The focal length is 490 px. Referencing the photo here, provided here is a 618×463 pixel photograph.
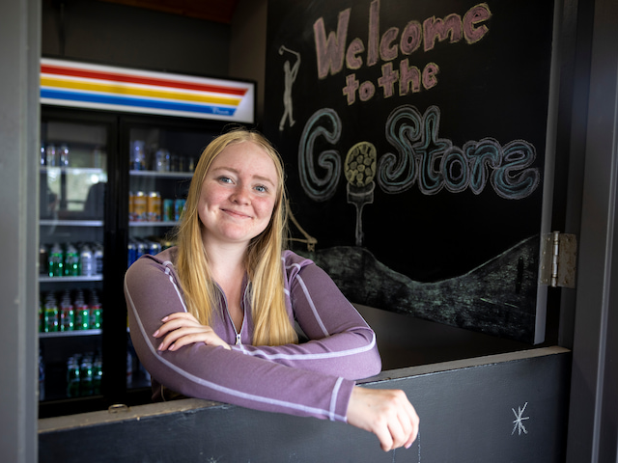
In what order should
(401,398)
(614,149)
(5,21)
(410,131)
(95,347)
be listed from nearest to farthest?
(5,21) < (401,398) < (614,149) < (410,131) < (95,347)

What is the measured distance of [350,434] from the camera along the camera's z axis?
94cm

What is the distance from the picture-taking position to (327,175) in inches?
79.8

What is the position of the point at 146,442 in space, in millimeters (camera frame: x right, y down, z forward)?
(-257, 333, 785)

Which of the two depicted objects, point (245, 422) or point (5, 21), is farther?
point (245, 422)

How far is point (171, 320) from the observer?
1031 millimetres

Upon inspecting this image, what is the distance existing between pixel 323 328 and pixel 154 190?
2845mm

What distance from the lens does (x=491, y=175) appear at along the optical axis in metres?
1.32

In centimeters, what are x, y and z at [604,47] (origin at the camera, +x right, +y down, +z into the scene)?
(68, -42, 112)

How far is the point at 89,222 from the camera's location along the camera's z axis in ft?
11.2

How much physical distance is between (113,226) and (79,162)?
2.31 ft

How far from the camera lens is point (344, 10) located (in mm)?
1946

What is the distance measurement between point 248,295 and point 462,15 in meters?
1.01

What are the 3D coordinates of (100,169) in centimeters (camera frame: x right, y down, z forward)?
(-147, -44, 351)

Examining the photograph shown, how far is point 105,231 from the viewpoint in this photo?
325 centimetres

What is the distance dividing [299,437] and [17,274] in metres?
0.54

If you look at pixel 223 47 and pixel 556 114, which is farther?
pixel 223 47

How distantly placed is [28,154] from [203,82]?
9.49 feet

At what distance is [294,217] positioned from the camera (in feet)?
7.38

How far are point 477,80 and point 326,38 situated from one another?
89 cm

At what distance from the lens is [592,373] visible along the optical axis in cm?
113

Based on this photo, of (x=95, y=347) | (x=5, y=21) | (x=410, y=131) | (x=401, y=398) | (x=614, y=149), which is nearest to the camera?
(x=5, y=21)

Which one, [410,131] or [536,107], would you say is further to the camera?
[410,131]
